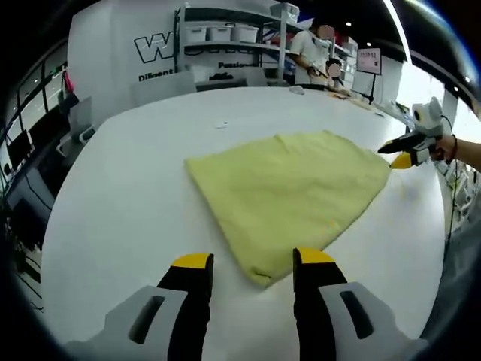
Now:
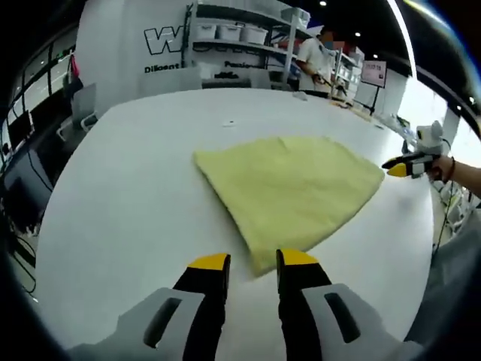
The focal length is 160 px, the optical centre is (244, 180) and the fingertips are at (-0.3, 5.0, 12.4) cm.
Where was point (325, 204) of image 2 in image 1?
[329, 205]
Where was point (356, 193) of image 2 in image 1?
[362, 189]
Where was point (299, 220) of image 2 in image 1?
[299, 226]
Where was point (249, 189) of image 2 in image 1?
[244, 195]
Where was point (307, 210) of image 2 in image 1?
[309, 213]
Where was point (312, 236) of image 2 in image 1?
[315, 242]
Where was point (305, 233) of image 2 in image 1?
[308, 239]
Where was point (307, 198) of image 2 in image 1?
[309, 199]
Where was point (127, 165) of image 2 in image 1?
[120, 178]
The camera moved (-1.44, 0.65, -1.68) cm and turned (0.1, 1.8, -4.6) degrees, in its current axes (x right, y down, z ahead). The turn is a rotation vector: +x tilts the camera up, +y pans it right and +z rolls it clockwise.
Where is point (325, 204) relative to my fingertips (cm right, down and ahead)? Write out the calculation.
In image 1: (329, 205)
Lens distortion: too large to triangulate
Estimated depth ≈ 20.1 cm
Right of the camera ≈ 11.4 cm
Down from the camera ≈ 3.4 cm
Offset = (right, down, depth) - fingertips = (11.4, 3.4, 20.1) - (-0.3, 5.0, 12.4) = (11.7, -1.6, 7.7) cm
Would the fingertips close on that exact spot? no
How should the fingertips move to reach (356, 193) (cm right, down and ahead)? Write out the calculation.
In image 1: (362, 189)
Lens distortion: too large to triangulate
Estimated depth ≈ 22.9 cm
Right of the camera ≈ 19.8 cm
Down from the camera ≈ 2.3 cm
Offset = (right, down, depth) - fingertips = (19.8, 2.3, 22.9) - (-0.3, 5.0, 12.4) = (20.1, -2.7, 10.5) cm
Would the fingertips close on that exact spot? no
